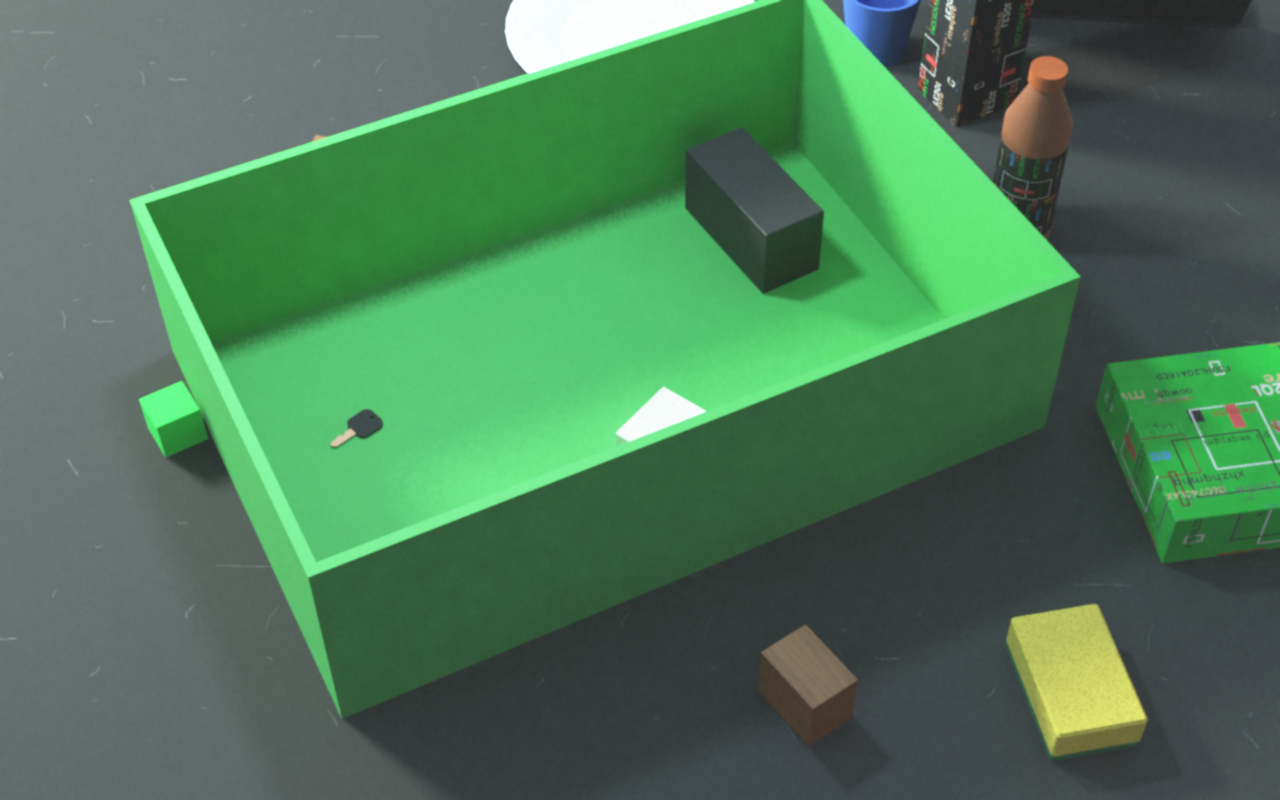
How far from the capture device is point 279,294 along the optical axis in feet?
5.126

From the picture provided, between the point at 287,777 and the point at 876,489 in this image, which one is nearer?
the point at 287,777

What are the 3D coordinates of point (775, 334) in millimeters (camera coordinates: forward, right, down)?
(1566, 114, -55)

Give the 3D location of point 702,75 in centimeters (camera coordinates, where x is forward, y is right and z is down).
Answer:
(161.4, 5.4, -28.0)

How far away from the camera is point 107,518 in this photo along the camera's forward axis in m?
1.446

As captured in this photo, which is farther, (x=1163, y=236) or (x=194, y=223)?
(x=1163, y=236)

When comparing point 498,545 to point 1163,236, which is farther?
point 1163,236

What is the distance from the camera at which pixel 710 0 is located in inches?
73.21

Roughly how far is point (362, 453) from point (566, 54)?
1.719ft

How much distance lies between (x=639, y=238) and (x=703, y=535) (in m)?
0.363

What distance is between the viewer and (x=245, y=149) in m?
1.731

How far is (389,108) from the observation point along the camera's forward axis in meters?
1.769

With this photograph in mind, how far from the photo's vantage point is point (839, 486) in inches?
55.84

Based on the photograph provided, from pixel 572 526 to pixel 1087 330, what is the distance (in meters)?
0.526

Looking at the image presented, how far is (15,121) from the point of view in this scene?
1.760 meters

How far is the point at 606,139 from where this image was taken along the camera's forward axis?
161.4 cm

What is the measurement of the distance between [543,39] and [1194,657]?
0.868 m
